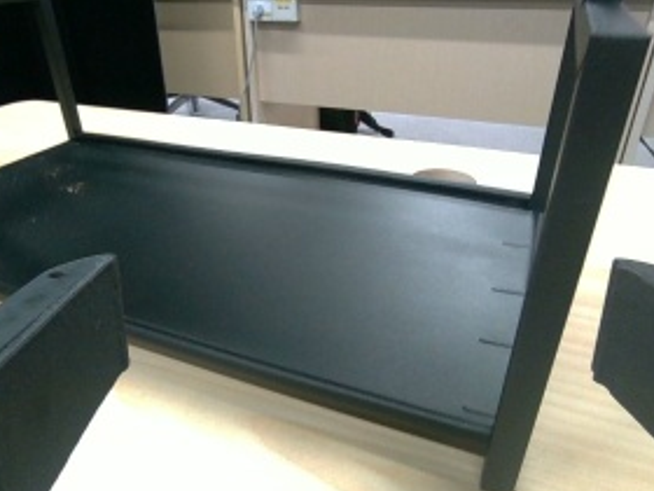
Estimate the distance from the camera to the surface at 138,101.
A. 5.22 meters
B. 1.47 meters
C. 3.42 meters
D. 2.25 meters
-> B
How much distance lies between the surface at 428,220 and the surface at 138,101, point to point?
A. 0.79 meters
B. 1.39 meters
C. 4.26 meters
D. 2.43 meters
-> B
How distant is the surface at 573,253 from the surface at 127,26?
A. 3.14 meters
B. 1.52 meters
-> B
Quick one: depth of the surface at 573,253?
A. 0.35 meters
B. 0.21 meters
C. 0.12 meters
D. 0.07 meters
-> C
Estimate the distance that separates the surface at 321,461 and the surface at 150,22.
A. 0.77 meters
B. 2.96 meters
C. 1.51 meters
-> C
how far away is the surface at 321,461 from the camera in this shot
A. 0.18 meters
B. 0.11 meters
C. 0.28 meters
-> A
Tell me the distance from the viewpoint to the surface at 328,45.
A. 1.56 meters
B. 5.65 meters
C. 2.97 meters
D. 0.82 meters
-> A
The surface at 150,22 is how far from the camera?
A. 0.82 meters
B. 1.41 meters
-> B
